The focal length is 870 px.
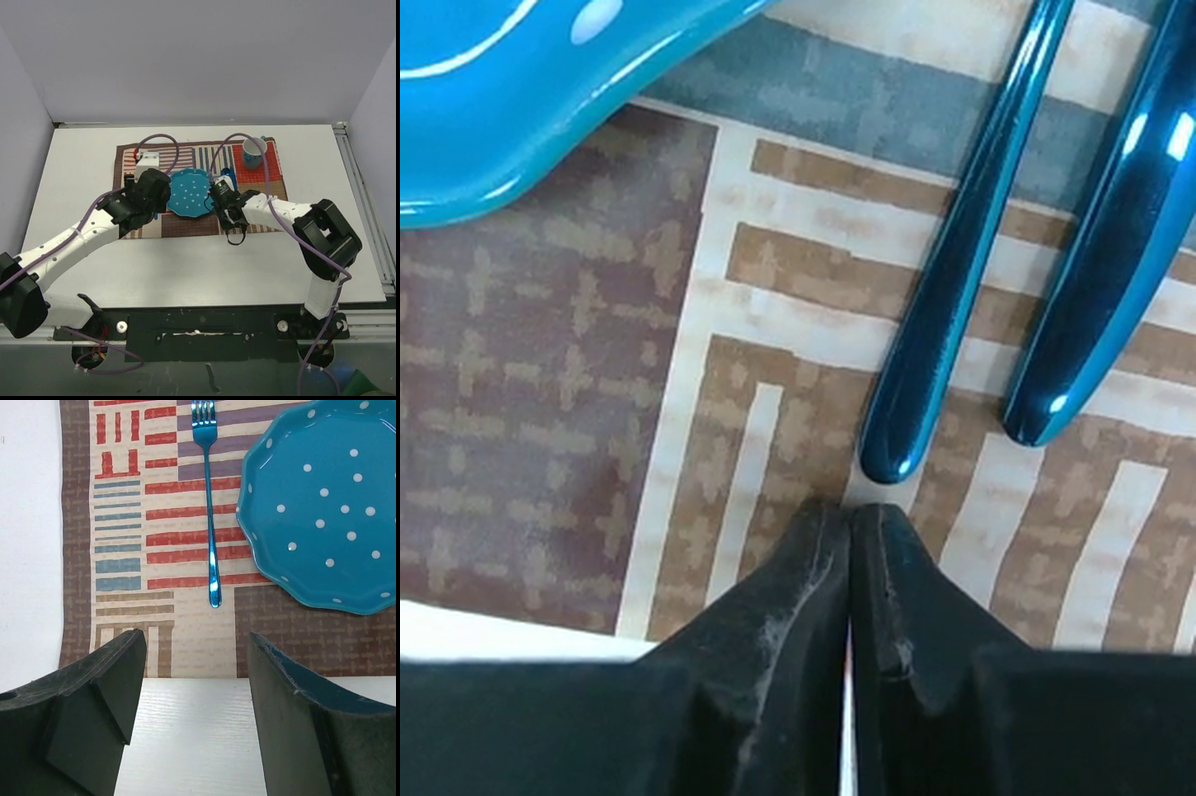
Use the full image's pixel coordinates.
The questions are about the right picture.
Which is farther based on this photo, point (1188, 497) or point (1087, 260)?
point (1188, 497)

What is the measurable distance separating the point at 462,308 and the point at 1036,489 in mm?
98

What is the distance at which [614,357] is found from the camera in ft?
0.453

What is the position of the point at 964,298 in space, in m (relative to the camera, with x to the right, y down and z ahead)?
(0.026, -0.016, 0.134)

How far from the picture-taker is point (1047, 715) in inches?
1.22

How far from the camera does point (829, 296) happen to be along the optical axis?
5.34 inches

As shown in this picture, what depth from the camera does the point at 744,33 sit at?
0.400 feet

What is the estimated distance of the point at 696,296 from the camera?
135mm

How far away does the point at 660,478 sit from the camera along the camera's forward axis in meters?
0.145

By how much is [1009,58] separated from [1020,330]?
0.137ft

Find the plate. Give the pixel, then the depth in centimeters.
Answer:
(431, 40), 11.2 centimeters

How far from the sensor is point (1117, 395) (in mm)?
144

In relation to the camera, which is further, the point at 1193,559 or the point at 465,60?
the point at 1193,559

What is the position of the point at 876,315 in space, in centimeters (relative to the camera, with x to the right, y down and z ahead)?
(1.3, -1.3, 13.7)

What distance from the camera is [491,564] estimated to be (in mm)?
147

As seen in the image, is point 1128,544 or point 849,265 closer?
point 849,265

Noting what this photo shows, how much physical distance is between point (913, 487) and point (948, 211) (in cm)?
4.7
